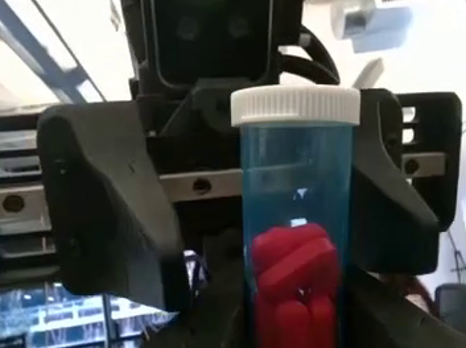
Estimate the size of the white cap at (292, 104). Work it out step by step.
Actual span ≈ 2.6 cm
Edge pixels: (231, 105), (359, 104)
Span in the image = √((359 − 231)² + (105 − 104)²) = 128 px
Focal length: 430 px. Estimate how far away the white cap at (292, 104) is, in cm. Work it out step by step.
Distance from the camera = focal length × actual span ÷ span in the image = 430 × 2.6 ÷ 128 = 8.7 cm
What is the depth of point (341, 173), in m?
0.088
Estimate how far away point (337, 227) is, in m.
0.090
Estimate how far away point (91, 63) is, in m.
2.241
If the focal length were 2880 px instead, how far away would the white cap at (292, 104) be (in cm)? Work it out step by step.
Distance from the camera = focal length × actual span ÷ span in the image = 2880 × 2.6 ÷ 128 = 58.5 cm
